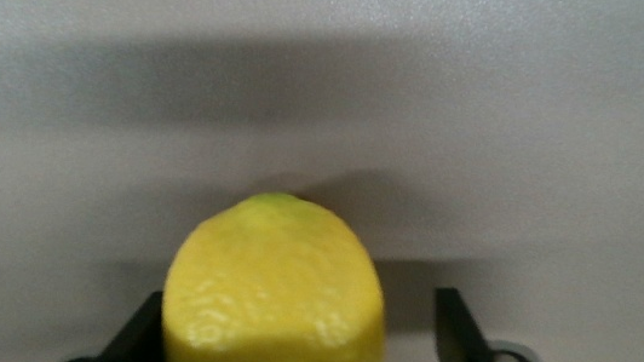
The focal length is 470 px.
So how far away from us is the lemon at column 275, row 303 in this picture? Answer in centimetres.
11.5 cm
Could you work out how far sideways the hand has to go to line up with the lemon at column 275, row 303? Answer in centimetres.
left: 0.5 cm
